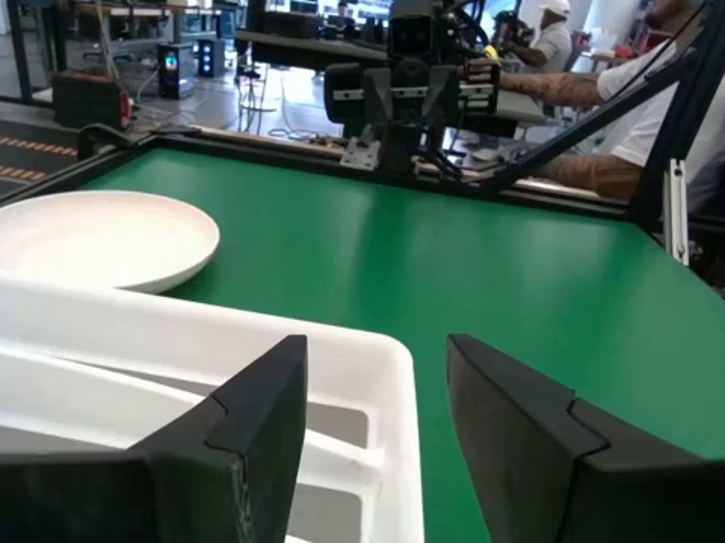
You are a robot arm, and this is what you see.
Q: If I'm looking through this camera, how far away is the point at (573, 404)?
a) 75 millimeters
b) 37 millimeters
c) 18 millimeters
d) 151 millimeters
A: a)
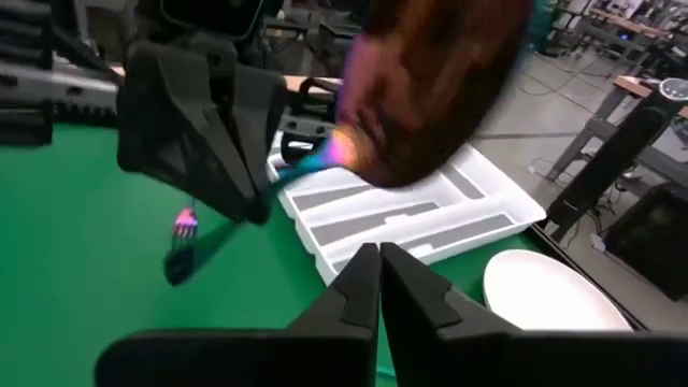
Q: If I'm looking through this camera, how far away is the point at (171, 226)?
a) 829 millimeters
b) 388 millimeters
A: b)
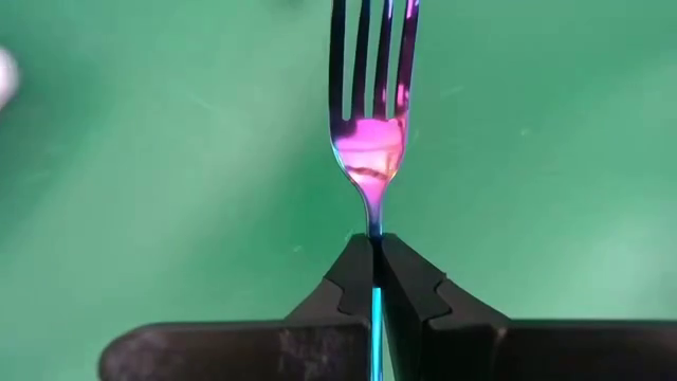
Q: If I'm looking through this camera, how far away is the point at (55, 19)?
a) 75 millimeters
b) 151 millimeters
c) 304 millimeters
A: b)
